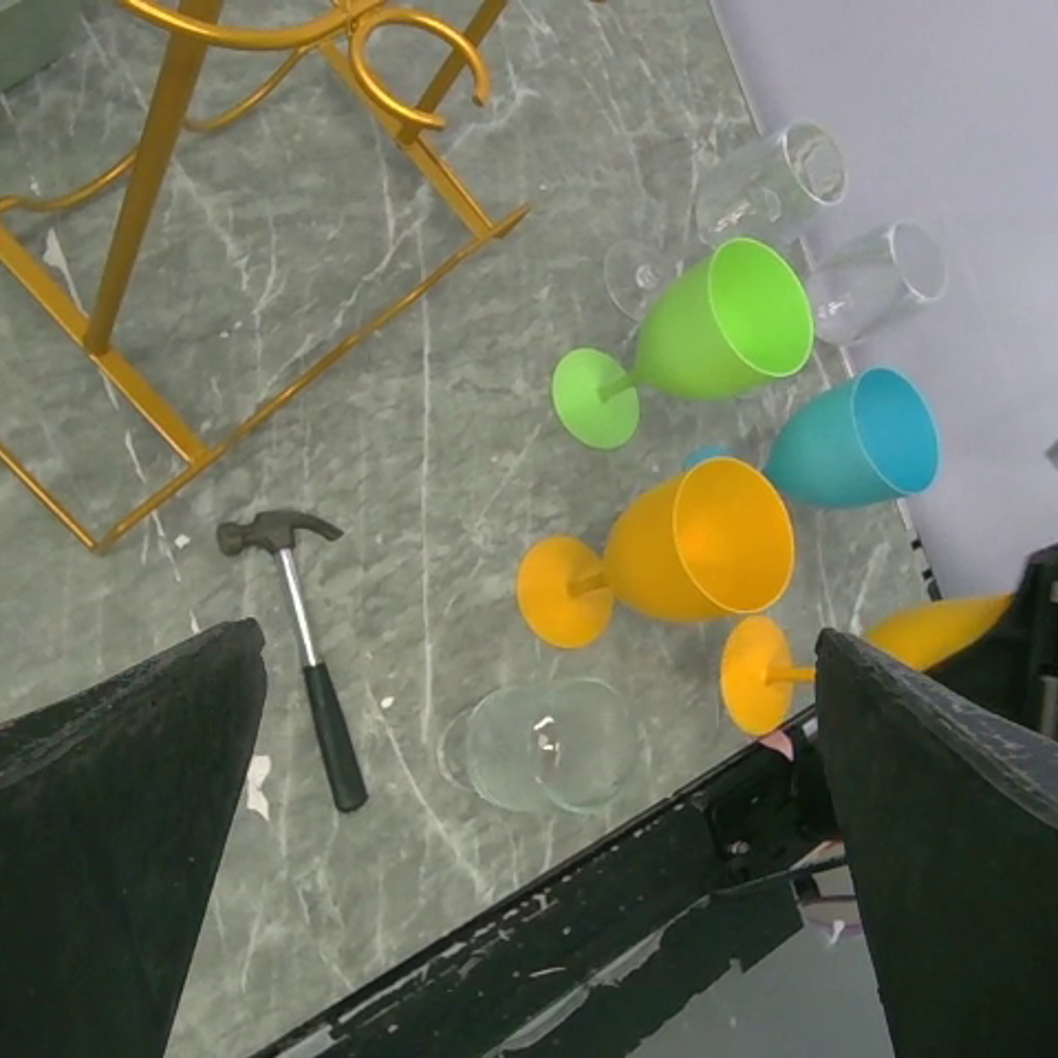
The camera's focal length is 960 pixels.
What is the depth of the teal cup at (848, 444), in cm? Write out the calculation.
Real size ≈ 7.6 cm
Opposite edges: (822, 392), (877, 500)
Size in the image = √((877 - 822)² + (500 - 392)²) = 121 px
Depth = focal length × real size / size in the image = 960 × 7.6 / 121 = 60.3 cm
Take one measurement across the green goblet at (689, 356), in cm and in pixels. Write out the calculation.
Real size ≈ 18.4 cm
Opposite edges: (575, 438), (798, 280)
Size in the image = √((798 - 575)² + (438 - 280)²) = 273 px
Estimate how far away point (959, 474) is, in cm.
85.5
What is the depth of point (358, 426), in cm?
57.0
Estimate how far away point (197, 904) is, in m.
0.126
